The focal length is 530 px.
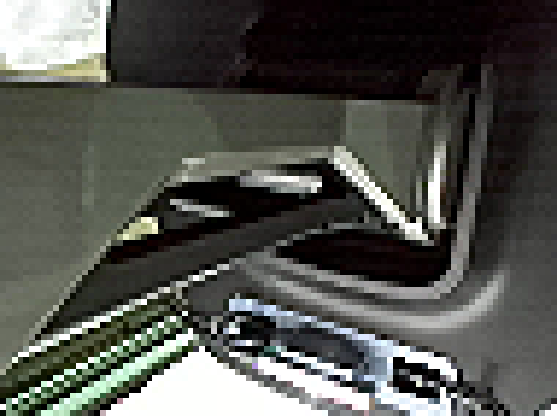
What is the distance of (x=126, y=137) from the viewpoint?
15.9 centimetres

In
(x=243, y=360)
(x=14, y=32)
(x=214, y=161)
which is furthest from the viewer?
(x=14, y=32)

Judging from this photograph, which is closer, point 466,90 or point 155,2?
point 466,90

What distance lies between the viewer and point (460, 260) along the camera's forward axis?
0.366 meters

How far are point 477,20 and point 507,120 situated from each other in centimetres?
7.4

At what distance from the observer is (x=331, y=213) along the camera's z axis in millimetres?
288

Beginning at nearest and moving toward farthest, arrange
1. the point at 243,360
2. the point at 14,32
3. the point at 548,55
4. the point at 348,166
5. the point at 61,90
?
1. the point at 61,90
2. the point at 348,166
3. the point at 548,55
4. the point at 243,360
5. the point at 14,32

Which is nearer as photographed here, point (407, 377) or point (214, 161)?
point (214, 161)

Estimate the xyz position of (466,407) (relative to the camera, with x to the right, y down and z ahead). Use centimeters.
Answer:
(14.8, 15.7, 40.3)

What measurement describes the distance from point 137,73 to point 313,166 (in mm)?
356

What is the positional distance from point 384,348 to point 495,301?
4.19 inches

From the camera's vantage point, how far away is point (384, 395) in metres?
0.447

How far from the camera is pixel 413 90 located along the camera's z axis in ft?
1.092

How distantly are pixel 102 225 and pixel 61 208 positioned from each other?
0.56 inches

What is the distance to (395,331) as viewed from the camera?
43.6cm

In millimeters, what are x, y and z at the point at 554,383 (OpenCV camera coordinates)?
(200, 128, 368)

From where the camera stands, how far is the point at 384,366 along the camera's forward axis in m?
0.444

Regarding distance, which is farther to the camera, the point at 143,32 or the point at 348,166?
the point at 143,32

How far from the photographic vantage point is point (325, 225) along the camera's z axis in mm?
284

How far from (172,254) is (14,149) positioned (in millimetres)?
81

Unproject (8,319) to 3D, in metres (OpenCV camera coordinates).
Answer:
(-0.068, 0.029, 0.139)

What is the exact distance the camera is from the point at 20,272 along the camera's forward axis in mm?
139

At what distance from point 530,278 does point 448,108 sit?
141 millimetres
